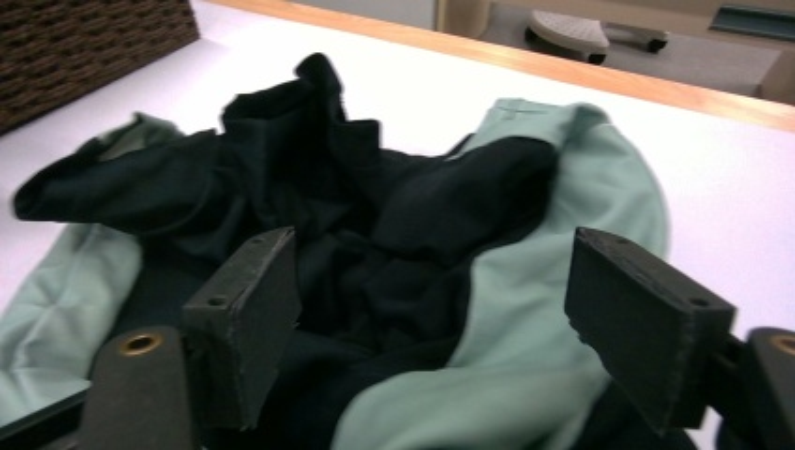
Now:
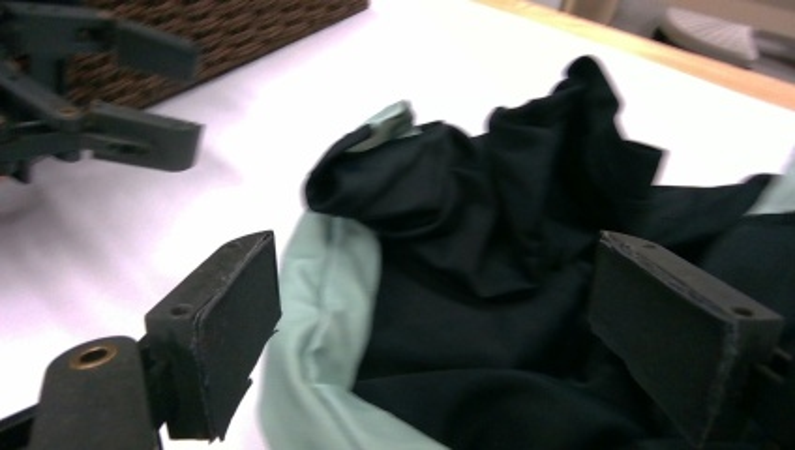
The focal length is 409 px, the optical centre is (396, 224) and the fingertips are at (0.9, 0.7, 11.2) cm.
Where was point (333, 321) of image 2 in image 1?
[58, 316]
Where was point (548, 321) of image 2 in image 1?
[302, 284]
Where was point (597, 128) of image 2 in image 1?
[331, 114]
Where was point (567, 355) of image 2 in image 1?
[327, 312]
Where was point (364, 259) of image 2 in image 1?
[117, 259]
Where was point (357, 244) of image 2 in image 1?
[110, 247]
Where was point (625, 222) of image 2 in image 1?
[365, 187]
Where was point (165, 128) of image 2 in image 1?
out of view
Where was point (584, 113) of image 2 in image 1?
[322, 102]
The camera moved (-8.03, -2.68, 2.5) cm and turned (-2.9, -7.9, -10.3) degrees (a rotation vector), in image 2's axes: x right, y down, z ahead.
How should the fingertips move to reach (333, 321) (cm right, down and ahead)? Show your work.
In image 1: (58, 316)
Lens distortion: small
Without the rotation = (58, 316) rotated by (2.9, 7.9, 10.3) degrees = (137, 236)
Parallax in x = 137 − 333 = -196 px
Pixels from centre = 137 − 396 = -259 px
Depth = (focal length × move right − pixels from centre × move ahead) / parallax = (409 × (-8.03) − (-259) × 2.5) / (-196) = (-3284.27 − (-647.5)) / (-196) = -2636.77 / (-196) = 13.5 cm
Right of the camera = (x − centre x) × depth / focal length = (333 − 396) × 13.5 / 409 = -2.1 cm
Down from the camera = (y − centre y) × depth / focal length = (321 − 224) × 13.5 / 409 = 3.2 cm
Offset = (right, down, depth) − fingertips = (-2.1, 3.2, 13.5) − (0.9, 0.7, 11.2) = (-3.0, 2.5, 2.3) cm
Between the fingers? no
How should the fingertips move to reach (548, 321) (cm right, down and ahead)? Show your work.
In image 1: (302, 284)
Lens distortion: small
Without the rotation = (302, 284) rotated by (2.9, 7.9, 10.3) degrees = (353, 250)
Parallax in x = 353 − 548 = -195 px
Pixels from centre = 353 − 396 = -43 px
Depth = (focal length × move right − pixels from centre × move ahead) / parallax = (409 × (-8.03) − (-43) × 2.5) / (-195) = (-3284.27 − (-107.5)) / (-195) = -3176.77 / (-195) = 16.3 cm
Right of the camera = (x − centre x) × depth / focal length = (548 − 396) × 16.3 / 409 = 6.1 cm
Down from the camera = (y − centre y) × depth / focal length = (321 − 224) × 16.3 / 409 = 3.9 cm
Offset = (right, down, depth) − fingertips = (6.1, 3.9, 16.3) − (0.9, 0.7, 11.2) = (5.2, 3.2, 5.1) cm
Between the fingers? no
